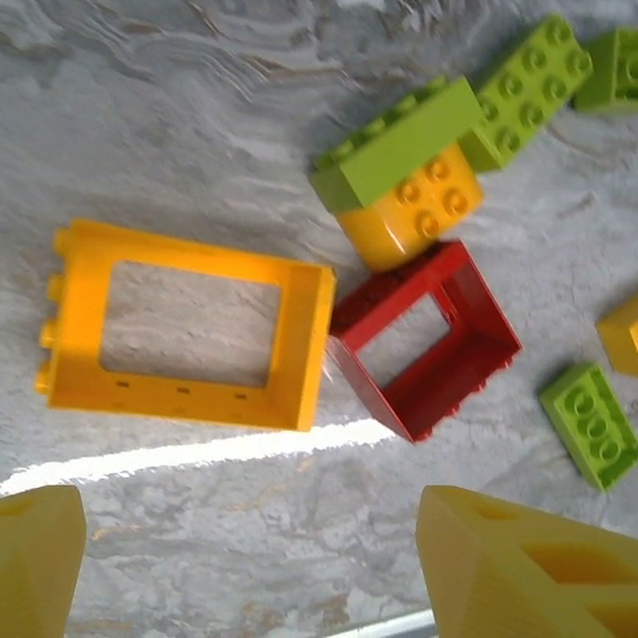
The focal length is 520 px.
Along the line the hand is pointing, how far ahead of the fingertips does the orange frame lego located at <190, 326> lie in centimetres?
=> 12.5 centimetres.
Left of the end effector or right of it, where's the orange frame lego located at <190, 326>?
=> Left.
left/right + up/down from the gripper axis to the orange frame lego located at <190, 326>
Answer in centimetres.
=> Left: 2.4 centimetres, then down: 2.4 centimetres.
